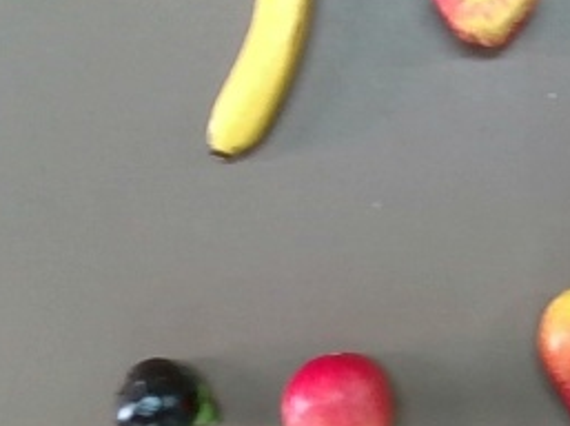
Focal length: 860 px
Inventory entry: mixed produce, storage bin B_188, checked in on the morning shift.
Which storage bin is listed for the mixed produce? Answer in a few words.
Bin B_188
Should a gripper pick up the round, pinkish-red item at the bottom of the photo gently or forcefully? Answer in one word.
Gently
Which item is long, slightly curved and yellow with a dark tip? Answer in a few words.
A banana
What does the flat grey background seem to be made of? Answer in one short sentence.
It looks like a smooth, matte sheet or tabletop, but its exact material isn't clear.
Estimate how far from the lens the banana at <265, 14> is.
59.8 centimeters
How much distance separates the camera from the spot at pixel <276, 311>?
64.8 centimeters
